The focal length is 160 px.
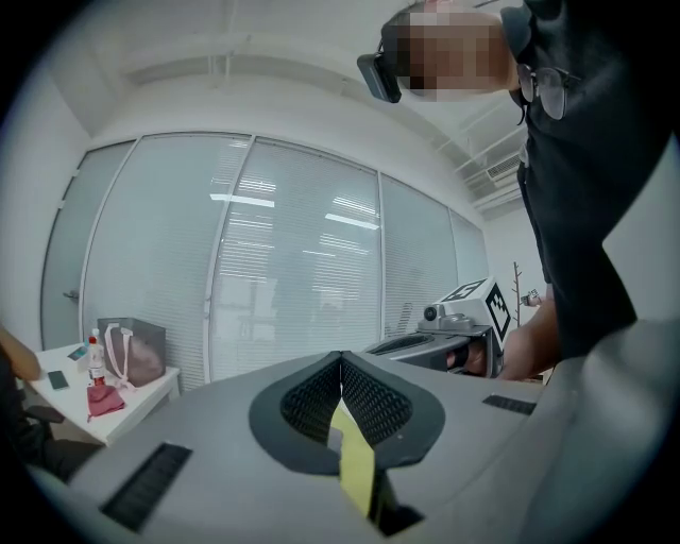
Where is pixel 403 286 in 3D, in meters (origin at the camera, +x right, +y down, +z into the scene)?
(0.478, 0.101, 1.150)

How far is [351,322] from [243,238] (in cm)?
81.9

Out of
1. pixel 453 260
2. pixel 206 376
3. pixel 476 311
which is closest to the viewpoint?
pixel 476 311

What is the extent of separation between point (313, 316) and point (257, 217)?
675 millimetres

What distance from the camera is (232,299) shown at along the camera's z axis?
2.464 ft

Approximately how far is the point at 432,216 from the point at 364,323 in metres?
1.25

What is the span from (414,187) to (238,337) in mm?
1842

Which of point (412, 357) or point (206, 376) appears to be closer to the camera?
point (412, 357)

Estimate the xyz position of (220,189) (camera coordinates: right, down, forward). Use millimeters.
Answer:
(-717, -503, 767)

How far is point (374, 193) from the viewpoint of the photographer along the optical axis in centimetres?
118.7

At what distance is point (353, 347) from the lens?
977mm

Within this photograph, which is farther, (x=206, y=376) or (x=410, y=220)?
(x=410, y=220)

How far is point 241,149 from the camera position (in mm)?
842

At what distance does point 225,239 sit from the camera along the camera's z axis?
30.27 inches

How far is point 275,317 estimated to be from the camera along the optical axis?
2.740 feet

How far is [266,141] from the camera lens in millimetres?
920

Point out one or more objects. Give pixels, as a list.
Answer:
- bag (128,356)

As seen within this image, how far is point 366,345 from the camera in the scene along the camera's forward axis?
1.00 meters
